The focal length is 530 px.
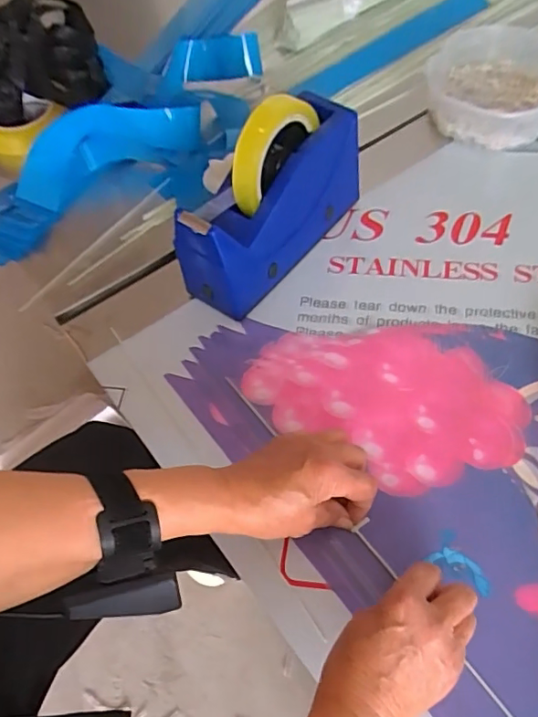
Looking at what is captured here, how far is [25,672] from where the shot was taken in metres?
0.35

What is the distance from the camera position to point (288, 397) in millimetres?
486

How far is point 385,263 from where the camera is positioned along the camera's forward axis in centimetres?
56.4

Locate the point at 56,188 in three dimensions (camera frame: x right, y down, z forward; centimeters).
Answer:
(-22.9, -17.3, 66.6)

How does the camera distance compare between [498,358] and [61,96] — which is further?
[61,96]

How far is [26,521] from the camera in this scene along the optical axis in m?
0.28

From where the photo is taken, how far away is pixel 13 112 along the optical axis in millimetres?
770

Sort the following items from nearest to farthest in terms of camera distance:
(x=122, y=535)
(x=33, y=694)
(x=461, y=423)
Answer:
(x=122, y=535)
(x=33, y=694)
(x=461, y=423)

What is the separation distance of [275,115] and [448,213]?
0.683ft

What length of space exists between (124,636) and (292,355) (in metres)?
0.57

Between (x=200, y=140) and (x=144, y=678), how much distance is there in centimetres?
74.0

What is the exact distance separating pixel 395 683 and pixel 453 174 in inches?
20.84

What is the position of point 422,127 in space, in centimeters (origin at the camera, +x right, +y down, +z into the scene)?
(18.4, -25.8, 68.6)

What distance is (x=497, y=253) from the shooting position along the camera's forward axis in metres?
0.55

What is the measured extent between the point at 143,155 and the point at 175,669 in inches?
27.55

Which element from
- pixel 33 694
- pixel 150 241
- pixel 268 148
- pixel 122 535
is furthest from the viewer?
pixel 150 241

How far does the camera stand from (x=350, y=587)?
385 mm

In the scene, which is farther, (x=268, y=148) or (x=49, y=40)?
(x=49, y=40)

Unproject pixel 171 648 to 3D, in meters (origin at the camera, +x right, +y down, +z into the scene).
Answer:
(-0.154, 0.454, 0.769)

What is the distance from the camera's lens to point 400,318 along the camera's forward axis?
20.53 inches

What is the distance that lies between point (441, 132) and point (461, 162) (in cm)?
4.9

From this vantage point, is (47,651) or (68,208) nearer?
(47,651)

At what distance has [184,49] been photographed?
0.78 metres
